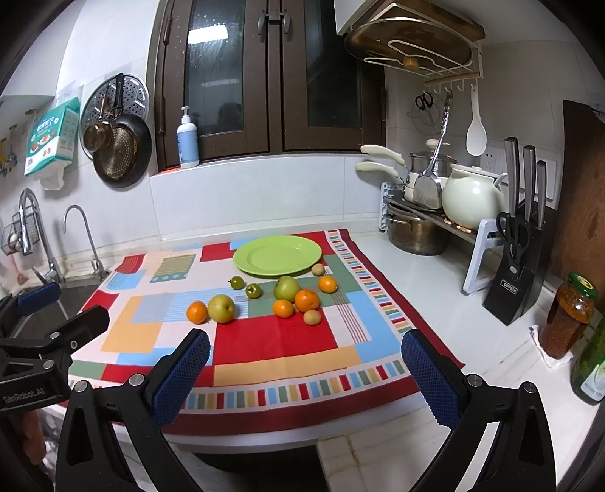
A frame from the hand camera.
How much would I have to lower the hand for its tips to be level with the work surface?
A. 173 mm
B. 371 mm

A

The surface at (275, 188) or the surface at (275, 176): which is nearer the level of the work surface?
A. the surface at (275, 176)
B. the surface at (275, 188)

B

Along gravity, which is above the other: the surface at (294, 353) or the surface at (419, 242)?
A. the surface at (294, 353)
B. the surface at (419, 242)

B

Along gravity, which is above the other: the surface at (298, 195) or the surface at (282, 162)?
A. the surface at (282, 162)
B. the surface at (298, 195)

A

